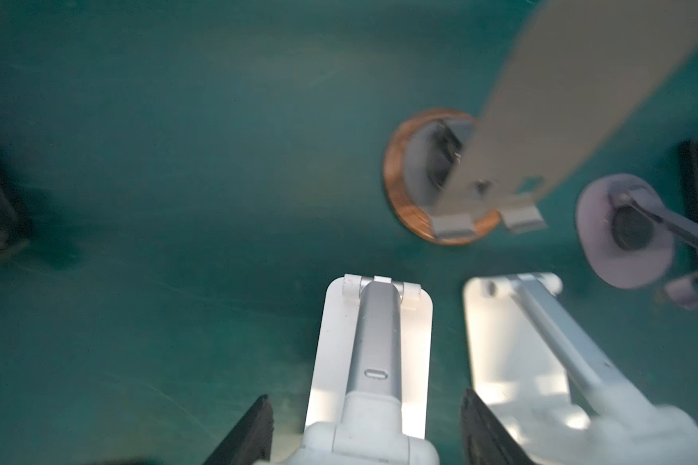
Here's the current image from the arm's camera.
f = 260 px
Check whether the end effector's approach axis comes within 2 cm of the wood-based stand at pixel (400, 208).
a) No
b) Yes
a
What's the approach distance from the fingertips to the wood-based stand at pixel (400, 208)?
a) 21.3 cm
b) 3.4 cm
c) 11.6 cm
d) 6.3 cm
c
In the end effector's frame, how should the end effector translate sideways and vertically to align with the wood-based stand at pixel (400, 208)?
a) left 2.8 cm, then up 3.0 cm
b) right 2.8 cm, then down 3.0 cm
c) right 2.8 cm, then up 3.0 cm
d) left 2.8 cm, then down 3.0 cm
c
